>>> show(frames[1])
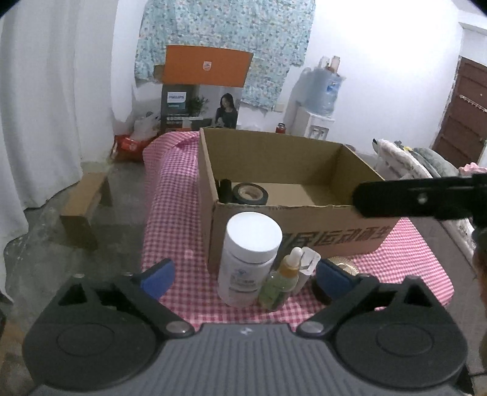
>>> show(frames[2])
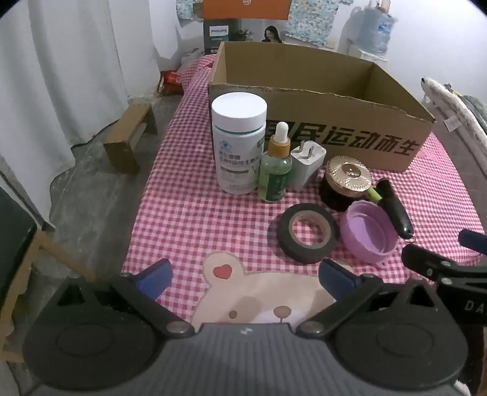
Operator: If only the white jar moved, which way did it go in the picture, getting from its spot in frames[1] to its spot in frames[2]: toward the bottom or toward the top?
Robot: Toward the top
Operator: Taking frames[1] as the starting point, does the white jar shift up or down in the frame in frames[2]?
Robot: Up
